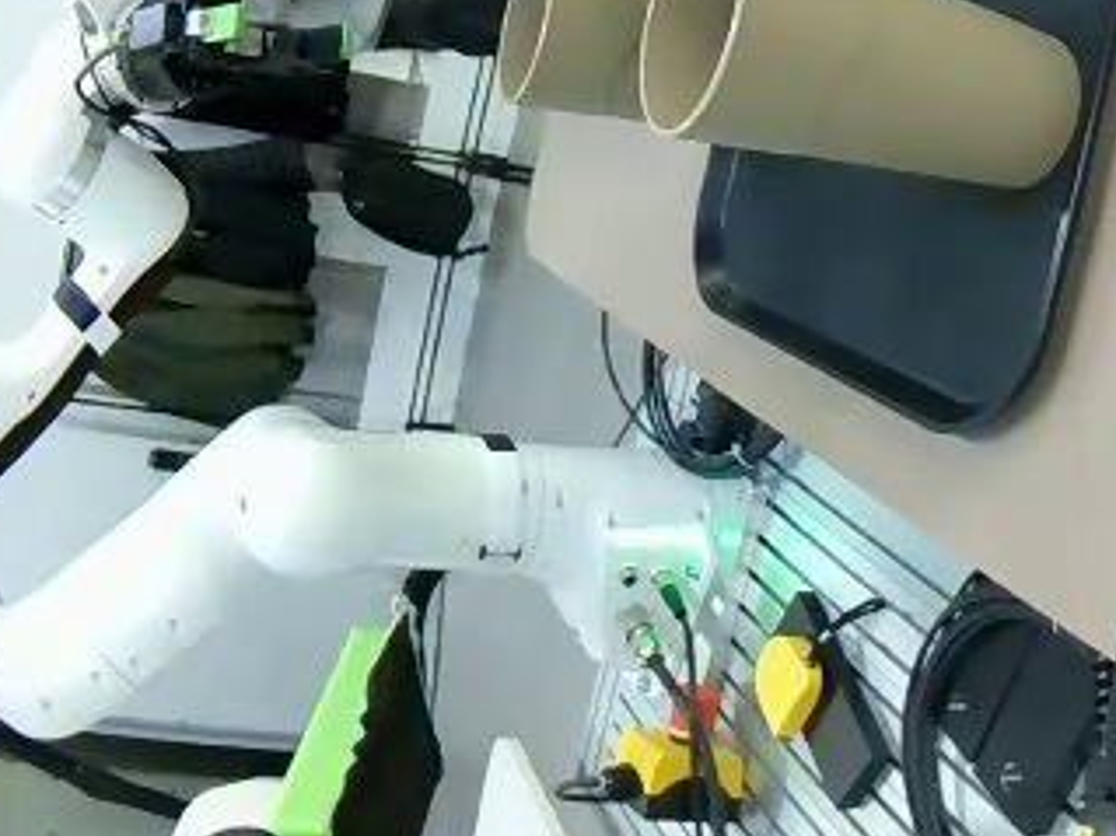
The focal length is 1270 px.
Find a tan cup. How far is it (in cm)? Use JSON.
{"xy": [788, 47], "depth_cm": 42.1}
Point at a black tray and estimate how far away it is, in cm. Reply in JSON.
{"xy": [914, 288], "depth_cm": 57.6}
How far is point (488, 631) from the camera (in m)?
3.907
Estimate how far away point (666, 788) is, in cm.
90.8
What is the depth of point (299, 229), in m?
4.004
